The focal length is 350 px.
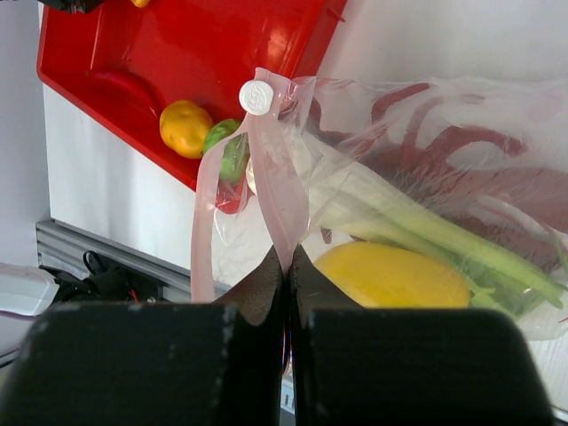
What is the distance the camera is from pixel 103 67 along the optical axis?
58.5 centimetres

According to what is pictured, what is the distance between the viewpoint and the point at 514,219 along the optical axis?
0.306 metres

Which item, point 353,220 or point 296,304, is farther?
point 353,220

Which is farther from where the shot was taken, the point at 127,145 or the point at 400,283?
the point at 127,145

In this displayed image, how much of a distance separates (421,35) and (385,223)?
0.646 feet

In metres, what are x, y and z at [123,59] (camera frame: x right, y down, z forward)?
(-0.248, -0.225, 0.567)

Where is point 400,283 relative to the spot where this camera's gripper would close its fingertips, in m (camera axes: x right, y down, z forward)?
(0.095, 0.047, 0.115)

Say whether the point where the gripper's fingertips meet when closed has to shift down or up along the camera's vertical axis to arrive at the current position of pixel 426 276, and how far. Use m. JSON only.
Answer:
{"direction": "down", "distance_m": 0.042}

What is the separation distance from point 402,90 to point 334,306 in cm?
33.4

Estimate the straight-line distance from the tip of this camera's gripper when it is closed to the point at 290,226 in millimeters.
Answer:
10

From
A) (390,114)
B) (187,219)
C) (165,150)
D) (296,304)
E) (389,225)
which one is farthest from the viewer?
(187,219)

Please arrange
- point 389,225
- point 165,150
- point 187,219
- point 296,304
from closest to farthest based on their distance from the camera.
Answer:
point 296,304 → point 389,225 → point 165,150 → point 187,219

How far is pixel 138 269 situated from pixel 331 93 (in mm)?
456

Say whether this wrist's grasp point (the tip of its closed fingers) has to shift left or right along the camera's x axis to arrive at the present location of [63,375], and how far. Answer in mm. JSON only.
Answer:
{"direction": "left", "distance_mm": 19}

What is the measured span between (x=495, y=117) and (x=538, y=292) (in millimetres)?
161

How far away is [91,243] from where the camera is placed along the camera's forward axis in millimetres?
699

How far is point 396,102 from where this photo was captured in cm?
36.1

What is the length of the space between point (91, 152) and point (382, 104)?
1.781 feet

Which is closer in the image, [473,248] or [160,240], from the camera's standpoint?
[473,248]

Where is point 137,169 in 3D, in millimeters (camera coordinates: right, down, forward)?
(-241, -52, 599)

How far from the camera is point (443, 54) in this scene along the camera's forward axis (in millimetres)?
345

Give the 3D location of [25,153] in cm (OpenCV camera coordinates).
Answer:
(-54.3, -9.9, 75.5)

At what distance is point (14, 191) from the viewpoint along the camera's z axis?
0.753m

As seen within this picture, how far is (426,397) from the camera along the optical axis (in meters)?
0.030

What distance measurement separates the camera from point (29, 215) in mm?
787

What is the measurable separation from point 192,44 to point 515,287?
0.480 m

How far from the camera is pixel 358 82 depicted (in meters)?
0.382
